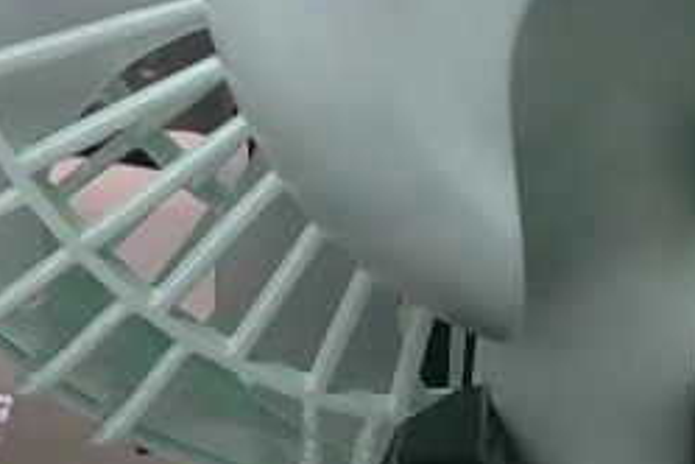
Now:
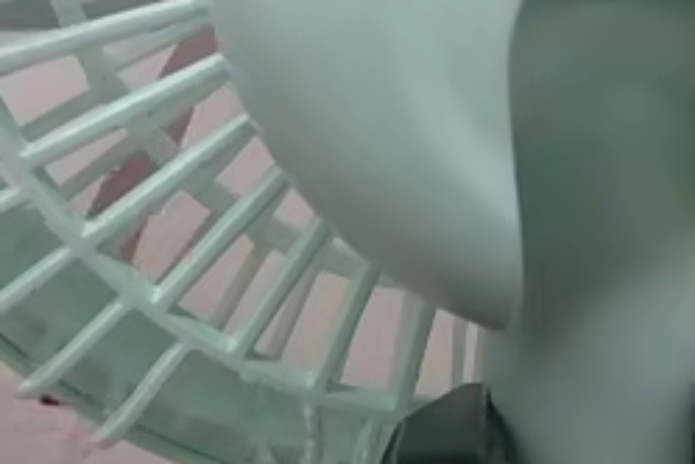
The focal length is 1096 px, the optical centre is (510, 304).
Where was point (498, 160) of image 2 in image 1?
moved
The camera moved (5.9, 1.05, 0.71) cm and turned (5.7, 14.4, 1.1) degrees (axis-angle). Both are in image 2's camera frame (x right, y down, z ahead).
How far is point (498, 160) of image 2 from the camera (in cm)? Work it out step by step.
Match in image 1: it moved, so can't triangulate
Depth by eye ~ 6.1 cm
